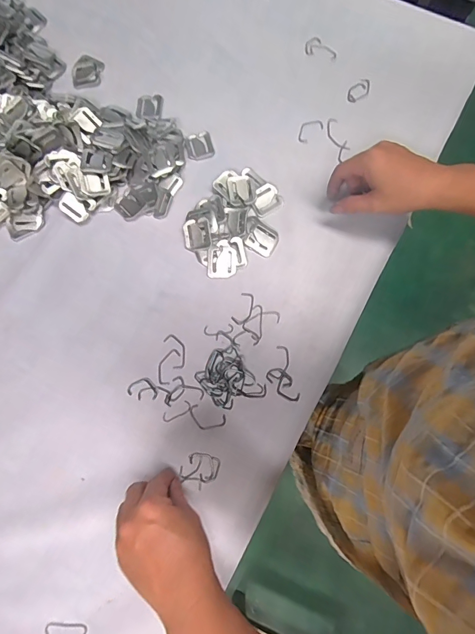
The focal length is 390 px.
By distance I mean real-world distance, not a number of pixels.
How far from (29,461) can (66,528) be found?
0.276ft

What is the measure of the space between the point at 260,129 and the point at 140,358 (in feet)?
1.12

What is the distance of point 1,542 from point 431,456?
1.456ft

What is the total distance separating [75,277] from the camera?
48.4 centimetres

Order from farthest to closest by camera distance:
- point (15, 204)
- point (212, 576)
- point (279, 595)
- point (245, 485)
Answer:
point (279, 595) > point (15, 204) > point (245, 485) > point (212, 576)

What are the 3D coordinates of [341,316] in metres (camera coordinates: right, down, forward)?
(0.125, -0.001, 0.464)

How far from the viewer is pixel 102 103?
1.770 feet

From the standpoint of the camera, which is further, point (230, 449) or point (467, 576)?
point (230, 449)

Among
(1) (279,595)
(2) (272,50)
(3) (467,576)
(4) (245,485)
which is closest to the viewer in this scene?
(3) (467,576)

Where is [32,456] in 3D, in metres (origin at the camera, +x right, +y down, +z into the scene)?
(-0.230, 0.157, 0.435)

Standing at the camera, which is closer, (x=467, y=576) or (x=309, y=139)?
(x=467, y=576)

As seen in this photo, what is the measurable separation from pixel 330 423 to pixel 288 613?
91.0 cm

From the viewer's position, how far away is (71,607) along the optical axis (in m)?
0.40

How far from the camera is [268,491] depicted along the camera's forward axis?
16.53 inches

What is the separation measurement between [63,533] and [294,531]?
830 millimetres

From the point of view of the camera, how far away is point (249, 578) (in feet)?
3.52

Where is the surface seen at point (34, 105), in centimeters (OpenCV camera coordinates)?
(-26.2, -27.3, 49.9)

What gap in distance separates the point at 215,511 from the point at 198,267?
0.28 metres

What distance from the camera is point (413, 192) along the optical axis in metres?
0.38

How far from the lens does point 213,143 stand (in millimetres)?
519

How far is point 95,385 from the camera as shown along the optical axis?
0.45 meters

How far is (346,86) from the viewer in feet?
1.81
